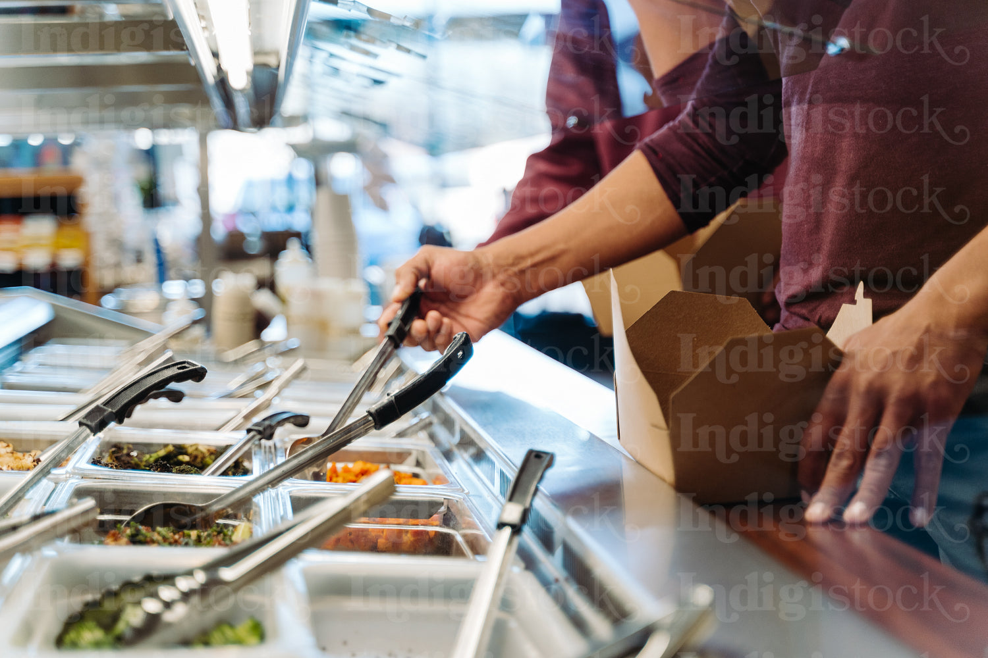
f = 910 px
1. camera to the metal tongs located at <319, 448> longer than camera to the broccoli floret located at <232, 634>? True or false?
True
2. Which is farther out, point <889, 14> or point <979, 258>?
Point <889, 14>
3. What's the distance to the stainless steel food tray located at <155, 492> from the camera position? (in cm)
About 71.9 centimetres
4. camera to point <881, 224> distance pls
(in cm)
About 73.9 centimetres
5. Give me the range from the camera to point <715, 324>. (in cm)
About 65.2 centimetres
